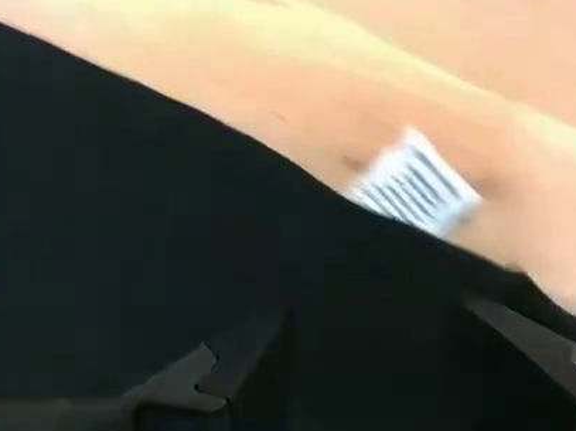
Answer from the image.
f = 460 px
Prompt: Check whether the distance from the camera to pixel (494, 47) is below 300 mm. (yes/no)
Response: Yes

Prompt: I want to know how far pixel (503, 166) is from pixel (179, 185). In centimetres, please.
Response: 8.8

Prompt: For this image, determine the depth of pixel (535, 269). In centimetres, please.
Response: 12.1

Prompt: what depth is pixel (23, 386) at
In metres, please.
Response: 0.132

